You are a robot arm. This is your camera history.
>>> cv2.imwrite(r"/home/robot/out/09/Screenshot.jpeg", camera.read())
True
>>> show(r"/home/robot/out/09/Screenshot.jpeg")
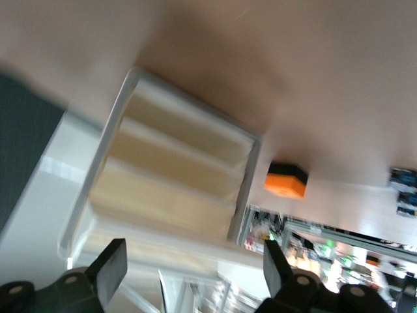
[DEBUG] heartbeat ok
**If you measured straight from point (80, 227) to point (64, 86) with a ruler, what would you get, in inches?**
13.8

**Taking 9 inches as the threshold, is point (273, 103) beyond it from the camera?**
yep

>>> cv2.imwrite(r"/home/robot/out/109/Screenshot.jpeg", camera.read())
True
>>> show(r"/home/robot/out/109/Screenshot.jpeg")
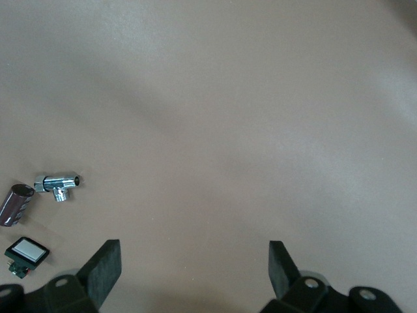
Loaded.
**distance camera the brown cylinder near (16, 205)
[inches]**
14.5

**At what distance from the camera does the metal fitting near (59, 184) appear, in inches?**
14.4

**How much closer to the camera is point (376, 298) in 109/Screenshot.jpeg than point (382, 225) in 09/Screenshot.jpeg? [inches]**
31.9

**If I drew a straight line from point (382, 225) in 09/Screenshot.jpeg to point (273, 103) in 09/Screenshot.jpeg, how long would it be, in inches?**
32.2

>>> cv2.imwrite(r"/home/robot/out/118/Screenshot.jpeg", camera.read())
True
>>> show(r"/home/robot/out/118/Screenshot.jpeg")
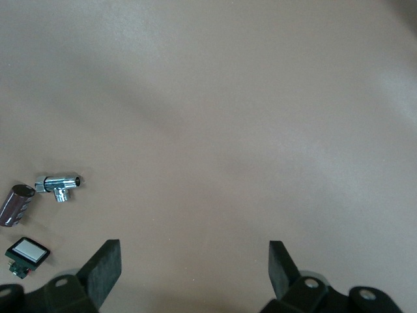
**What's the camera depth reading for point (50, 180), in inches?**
14.4

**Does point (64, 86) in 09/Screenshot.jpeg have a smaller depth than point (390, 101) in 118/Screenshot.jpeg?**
nope

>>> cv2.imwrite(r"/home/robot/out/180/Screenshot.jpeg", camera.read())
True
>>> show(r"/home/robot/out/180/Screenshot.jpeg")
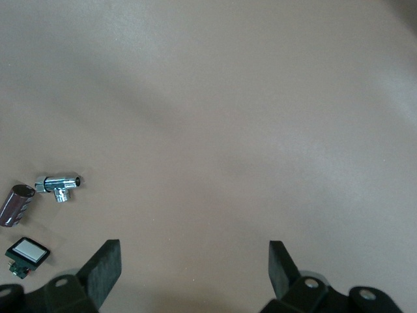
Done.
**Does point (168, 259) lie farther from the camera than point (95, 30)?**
yep

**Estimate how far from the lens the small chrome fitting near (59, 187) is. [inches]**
14.4

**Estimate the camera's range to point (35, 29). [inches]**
13.2

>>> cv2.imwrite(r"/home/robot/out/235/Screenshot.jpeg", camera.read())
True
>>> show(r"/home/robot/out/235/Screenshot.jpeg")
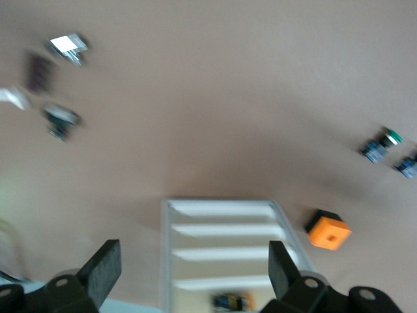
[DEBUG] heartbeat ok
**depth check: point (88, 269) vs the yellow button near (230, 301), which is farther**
yellow button near (230, 301)

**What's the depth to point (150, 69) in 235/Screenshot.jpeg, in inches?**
18.3

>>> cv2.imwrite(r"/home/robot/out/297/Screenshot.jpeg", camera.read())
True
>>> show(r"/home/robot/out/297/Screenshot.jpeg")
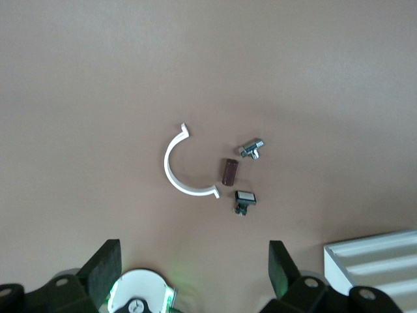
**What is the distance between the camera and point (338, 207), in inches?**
26.6

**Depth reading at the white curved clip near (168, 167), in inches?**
23.6

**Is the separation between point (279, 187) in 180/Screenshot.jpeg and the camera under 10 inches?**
nope

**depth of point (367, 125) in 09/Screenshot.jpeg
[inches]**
13.8

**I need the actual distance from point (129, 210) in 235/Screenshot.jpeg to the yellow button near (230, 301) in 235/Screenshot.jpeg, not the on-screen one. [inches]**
12.7

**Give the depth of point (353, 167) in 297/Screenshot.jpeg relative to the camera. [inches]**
25.0

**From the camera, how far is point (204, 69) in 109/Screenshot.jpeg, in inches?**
13.7

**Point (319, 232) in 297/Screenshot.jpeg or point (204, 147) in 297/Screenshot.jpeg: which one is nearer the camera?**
point (204, 147) in 297/Screenshot.jpeg

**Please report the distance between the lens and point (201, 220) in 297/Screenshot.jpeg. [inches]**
26.4

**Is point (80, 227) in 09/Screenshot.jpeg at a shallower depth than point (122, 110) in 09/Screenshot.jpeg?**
yep

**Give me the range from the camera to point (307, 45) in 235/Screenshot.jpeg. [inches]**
18.5

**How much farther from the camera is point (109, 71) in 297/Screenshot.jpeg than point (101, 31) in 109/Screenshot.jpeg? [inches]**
7.6

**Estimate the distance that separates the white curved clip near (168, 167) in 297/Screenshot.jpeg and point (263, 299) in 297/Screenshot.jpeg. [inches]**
20.8

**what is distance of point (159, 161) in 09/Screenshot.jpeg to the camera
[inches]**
17.5

